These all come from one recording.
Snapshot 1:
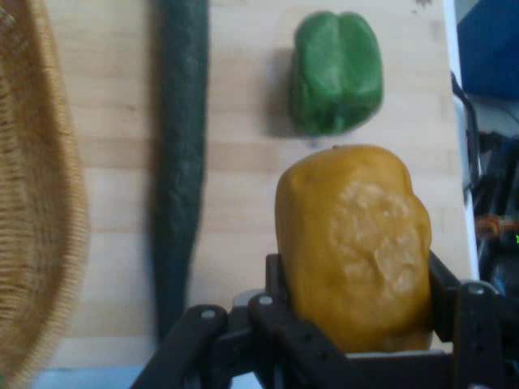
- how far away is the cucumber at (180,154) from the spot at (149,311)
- 11.2 cm
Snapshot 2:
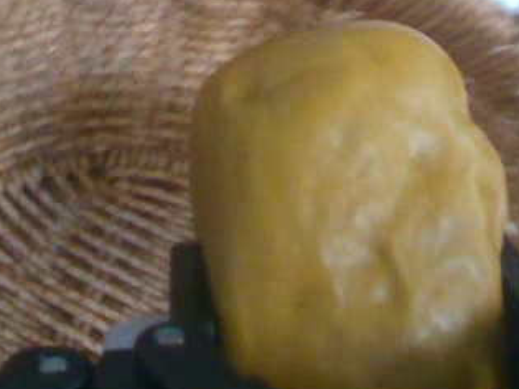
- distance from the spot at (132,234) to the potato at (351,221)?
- 12.7 cm
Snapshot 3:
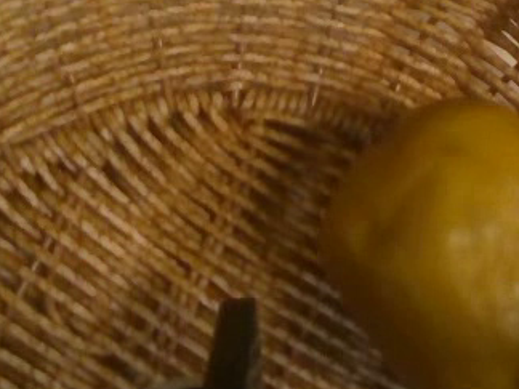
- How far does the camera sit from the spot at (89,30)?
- 21.9 cm
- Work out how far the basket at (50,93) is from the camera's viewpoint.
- 22.2 cm
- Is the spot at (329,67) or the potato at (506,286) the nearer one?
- The potato at (506,286)
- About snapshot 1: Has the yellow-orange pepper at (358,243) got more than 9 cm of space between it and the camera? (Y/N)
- Y
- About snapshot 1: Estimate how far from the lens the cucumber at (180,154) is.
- 34.4 cm
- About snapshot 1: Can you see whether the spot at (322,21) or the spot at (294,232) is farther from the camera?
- The spot at (322,21)
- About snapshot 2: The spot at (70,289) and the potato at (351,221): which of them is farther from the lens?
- The spot at (70,289)
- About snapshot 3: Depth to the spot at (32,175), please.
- 22.4 cm
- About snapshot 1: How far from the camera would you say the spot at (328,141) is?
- 39.3 cm
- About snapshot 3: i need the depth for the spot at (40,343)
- 22.0 cm
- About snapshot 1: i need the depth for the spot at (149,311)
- 34.3 cm
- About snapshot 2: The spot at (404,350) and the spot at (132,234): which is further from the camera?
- The spot at (132,234)
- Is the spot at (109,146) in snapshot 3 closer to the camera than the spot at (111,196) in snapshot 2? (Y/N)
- Y
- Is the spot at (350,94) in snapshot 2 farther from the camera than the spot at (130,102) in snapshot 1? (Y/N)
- N
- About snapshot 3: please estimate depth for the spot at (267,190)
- 23.4 cm
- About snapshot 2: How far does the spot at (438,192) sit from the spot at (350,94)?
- 2.0 cm
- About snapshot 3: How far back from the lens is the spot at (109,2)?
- 21.7 cm
